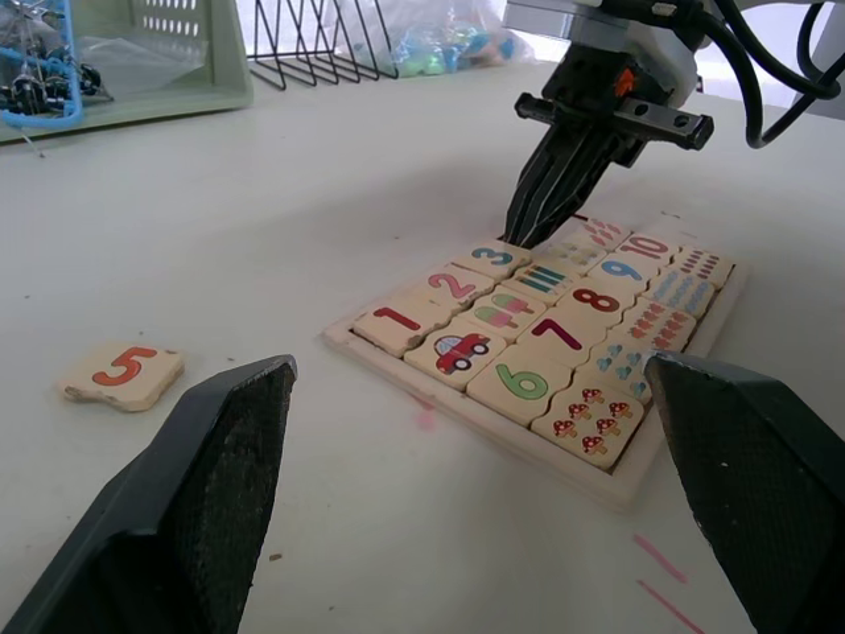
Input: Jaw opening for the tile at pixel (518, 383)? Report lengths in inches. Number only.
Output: 1.0
